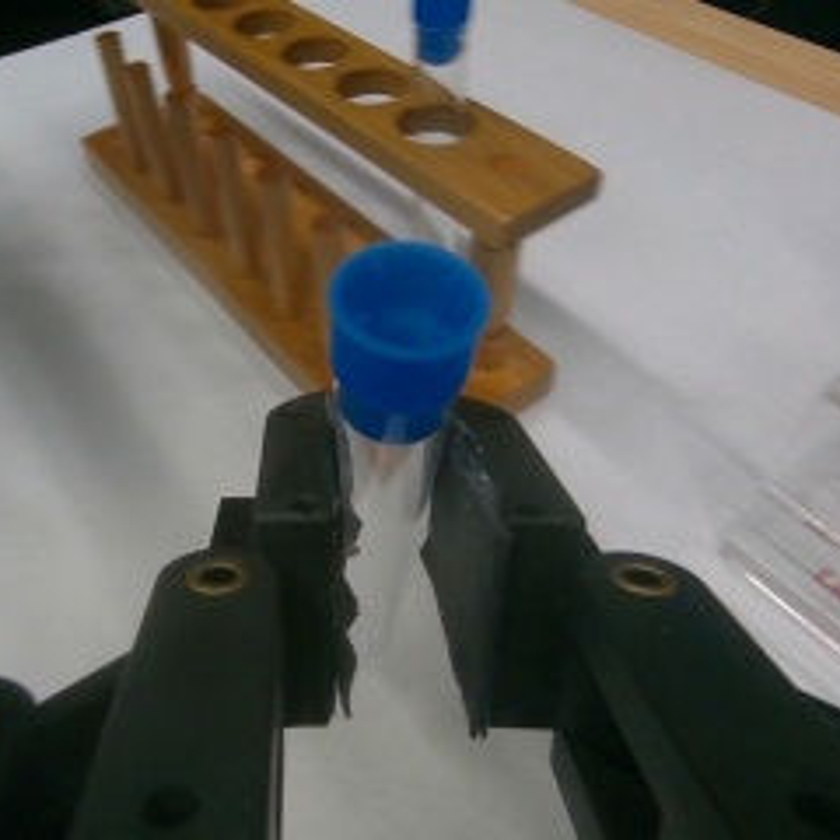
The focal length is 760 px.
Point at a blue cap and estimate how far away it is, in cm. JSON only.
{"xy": [411, 302], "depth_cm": 6.5}
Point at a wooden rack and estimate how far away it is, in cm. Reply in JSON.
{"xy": [190, 162], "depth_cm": 28.1}
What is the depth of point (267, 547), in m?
0.077
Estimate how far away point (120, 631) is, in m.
0.215
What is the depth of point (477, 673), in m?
0.082
